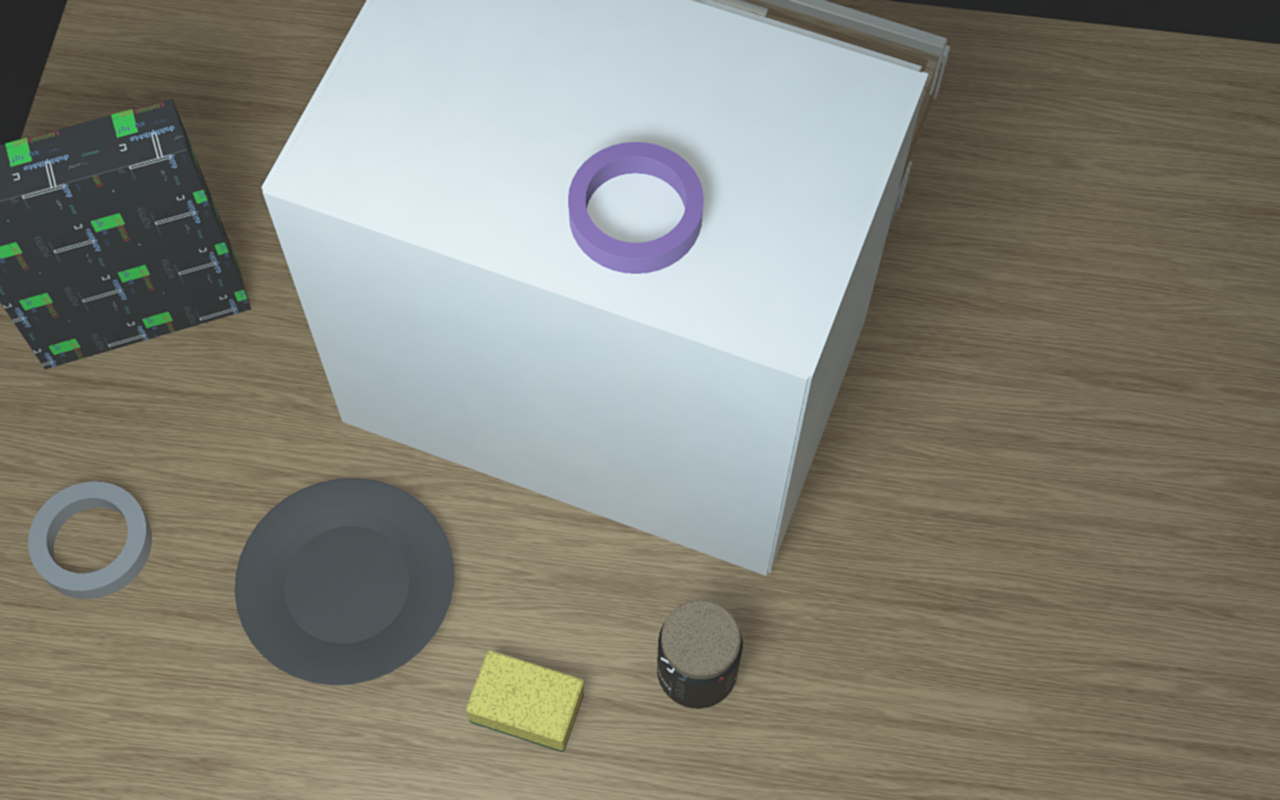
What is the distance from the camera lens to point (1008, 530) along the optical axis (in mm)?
1698

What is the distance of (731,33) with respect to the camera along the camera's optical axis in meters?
1.428

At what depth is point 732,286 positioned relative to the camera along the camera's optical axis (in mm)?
1329

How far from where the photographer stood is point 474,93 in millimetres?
1402

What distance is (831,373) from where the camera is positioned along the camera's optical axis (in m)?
1.531

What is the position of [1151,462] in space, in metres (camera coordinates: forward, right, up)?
(1.730, 0.499, -0.061)

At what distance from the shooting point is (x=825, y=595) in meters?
1.669

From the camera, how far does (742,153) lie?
1.379 metres

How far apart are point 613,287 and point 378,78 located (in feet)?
0.874

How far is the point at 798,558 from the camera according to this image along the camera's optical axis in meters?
1.685

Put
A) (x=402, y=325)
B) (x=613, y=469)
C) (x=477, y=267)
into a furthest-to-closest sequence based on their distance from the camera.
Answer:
1. (x=613, y=469)
2. (x=402, y=325)
3. (x=477, y=267)

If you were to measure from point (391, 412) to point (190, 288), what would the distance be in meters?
0.242

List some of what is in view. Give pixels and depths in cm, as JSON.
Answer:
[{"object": "jar", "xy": [699, 654], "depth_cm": 153.7}, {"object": "plate", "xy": [344, 581], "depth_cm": 166.8}]

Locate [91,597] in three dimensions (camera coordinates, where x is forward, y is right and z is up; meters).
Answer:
(1.660, -0.514, -0.185)

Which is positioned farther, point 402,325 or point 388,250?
point 402,325

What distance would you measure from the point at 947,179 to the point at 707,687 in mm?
635

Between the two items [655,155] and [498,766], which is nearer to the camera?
[655,155]

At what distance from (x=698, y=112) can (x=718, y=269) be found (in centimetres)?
14.2
